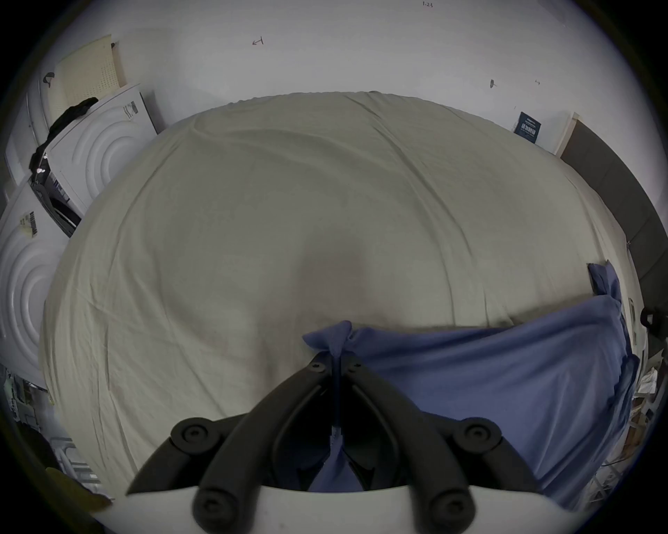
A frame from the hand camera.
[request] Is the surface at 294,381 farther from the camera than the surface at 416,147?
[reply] no
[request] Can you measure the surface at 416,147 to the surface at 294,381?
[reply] 323 mm
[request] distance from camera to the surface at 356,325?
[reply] 125 mm
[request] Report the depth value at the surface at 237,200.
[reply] 188 mm
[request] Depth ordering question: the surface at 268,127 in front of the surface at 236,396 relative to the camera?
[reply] no
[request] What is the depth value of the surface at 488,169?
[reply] 235 mm
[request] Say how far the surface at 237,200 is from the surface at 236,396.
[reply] 184 mm
